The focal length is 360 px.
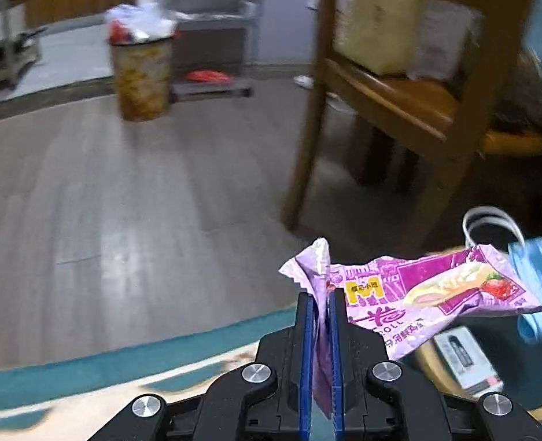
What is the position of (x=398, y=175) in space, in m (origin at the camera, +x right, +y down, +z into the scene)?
(0.361, -0.130, 0.964)

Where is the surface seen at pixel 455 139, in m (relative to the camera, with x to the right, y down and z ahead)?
(0.213, -0.096, 0.368)

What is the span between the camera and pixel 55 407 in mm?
273

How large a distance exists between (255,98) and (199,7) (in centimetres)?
43.8

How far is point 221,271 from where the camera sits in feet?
2.37

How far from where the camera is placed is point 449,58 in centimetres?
47.5

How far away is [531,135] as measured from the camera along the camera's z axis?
0.40 m

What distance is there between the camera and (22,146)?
3.365 ft

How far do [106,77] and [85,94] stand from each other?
0.20 meters

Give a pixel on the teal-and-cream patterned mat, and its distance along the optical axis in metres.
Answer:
[91,371], 0.309 metres

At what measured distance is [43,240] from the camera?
0.73 meters

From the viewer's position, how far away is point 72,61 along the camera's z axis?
171.9 cm

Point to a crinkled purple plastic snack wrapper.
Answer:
[415,290]

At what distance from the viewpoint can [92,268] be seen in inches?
27.27

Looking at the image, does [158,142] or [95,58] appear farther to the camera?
[95,58]

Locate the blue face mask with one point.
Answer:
(540, 290)

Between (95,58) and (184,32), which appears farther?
(95,58)

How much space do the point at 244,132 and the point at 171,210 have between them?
431 millimetres

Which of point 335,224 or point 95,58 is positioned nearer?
point 335,224

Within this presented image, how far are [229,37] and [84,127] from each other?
65.7cm
